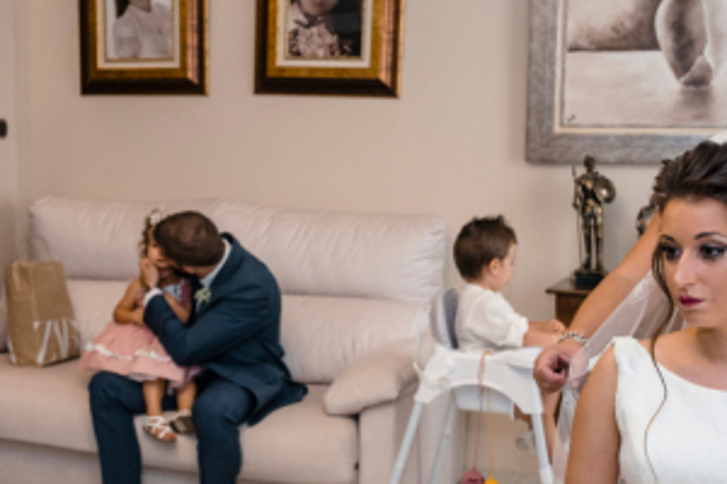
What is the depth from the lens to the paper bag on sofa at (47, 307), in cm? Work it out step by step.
Edges: (42, 261), (42, 366)
True size across the line of sight ≈ 37.5 cm
Apparent size = 366 − 261 = 105 px
Focal length ≈ 1150 px
Depth = focal length × true size ÷ apparent size = 1150 × 37.5 ÷ 105 = 410.7 cm
